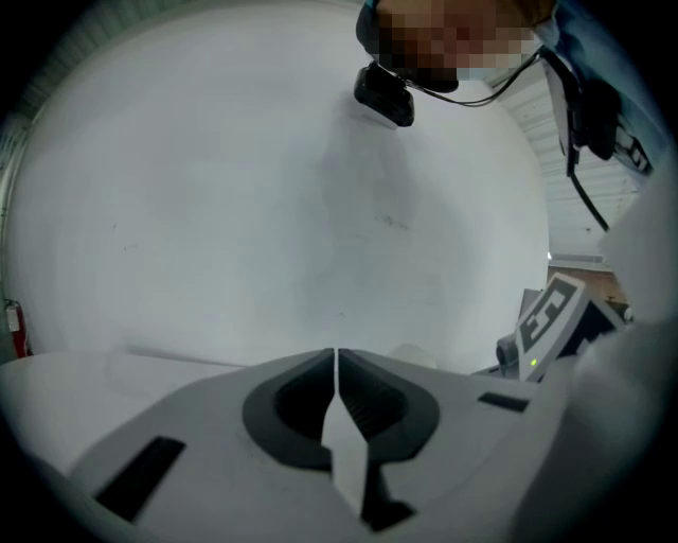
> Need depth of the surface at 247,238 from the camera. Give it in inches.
Estimated at 8.9 inches.
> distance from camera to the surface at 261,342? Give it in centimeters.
About 24.3 centimeters.
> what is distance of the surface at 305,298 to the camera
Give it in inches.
The depth is 10.1 inches.
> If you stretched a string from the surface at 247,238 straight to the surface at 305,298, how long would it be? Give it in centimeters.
Around 13.5 centimeters, point to point.
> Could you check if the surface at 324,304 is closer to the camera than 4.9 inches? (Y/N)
N
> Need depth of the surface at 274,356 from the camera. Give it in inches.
It's 9.9 inches away.
